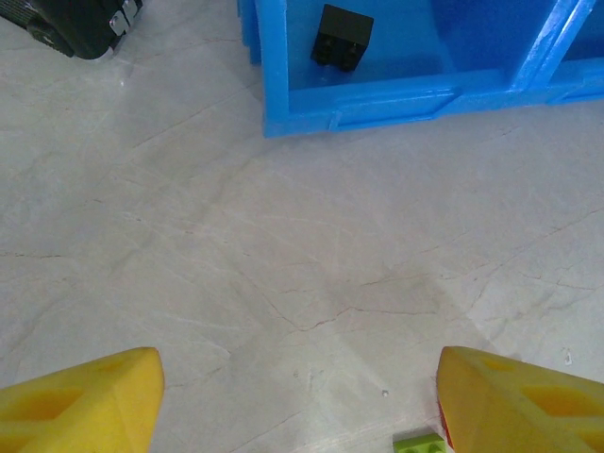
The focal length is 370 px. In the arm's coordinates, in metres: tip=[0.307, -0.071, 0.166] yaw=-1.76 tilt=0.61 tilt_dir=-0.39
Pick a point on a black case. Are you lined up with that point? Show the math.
Black case: at (82, 28)
Where the gripper would land if lowered vertically: (267, 314)
Offset right in the image ≈ -0.100 m
Offset up in the image ≈ 0.155 m
Image right, in the arm's axes = (cos(yaw), sin(yaw)) = (cos(-1.76), sin(-1.76)) = (-0.188, -0.982)
Image up, in the arm's axes = (-sin(yaw), cos(yaw)) = (0.982, -0.188)
Move = offset right · image right + offset up · image up = -0.100 · (-0.188, -0.982) + 0.155 · (0.982, -0.188) = (0.171, 0.069) m
Goal = tip + move = (0.307, -0.071) + (0.171, 0.069) = (0.478, -0.002) m
Length of the move = √(0.171² + 0.069²) = 0.184 m
Lined up (within 0.02 m)? 0.184 ≥ 0.02, so no
